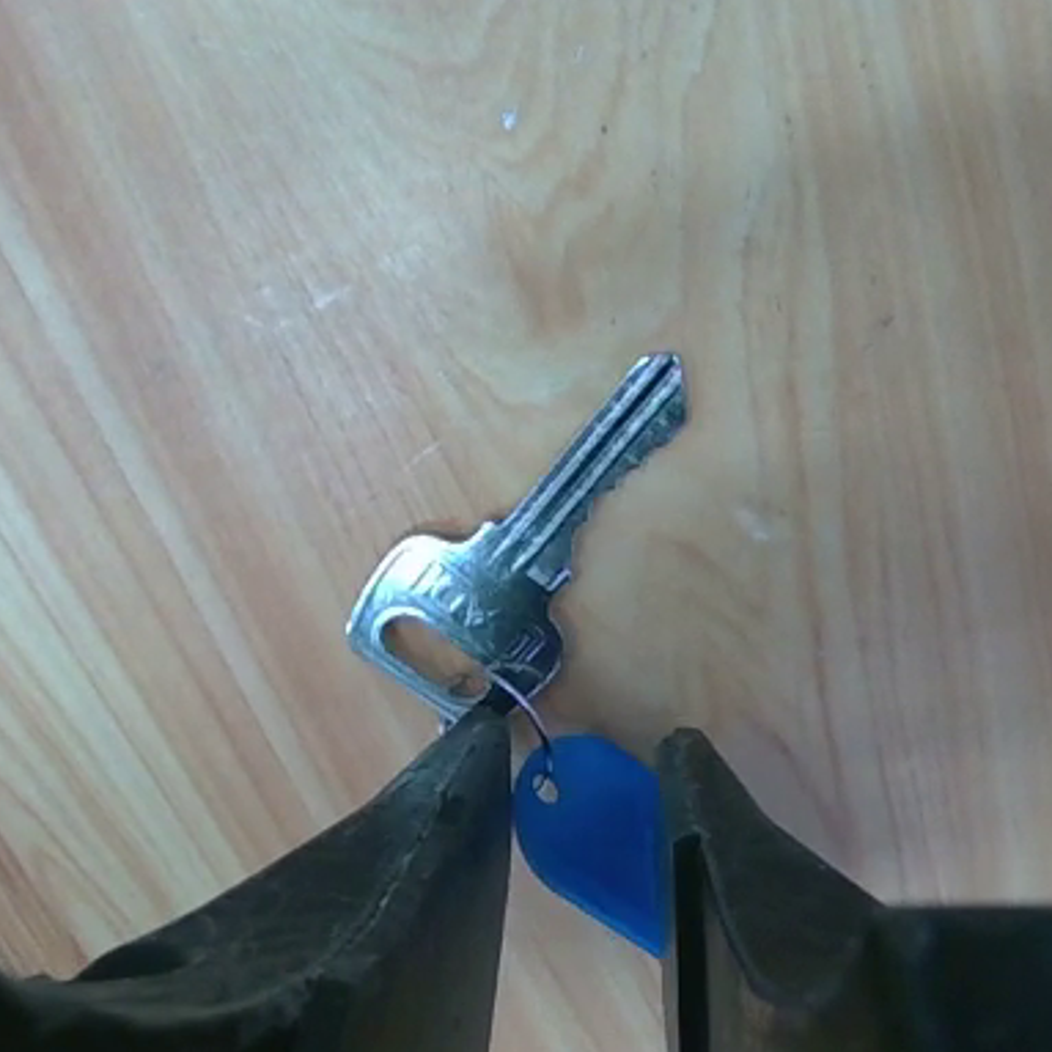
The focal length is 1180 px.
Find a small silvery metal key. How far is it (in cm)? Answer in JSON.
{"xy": [471, 586], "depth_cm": 14.3}
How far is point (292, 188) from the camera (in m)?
0.122
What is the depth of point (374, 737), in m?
0.156
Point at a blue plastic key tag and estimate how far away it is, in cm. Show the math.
Pixel: (583, 814)
Edge pixels: (582, 736), (591, 914)
Span in pixels = sqrt((591 - 582)^2 + (914 - 736)^2) = 178 px
Real span: about 2.3 cm
Depth = focal length * real span / span in pixels = 1180 * 2.3 / 178 = 15.2 cm
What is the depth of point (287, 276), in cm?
12.7
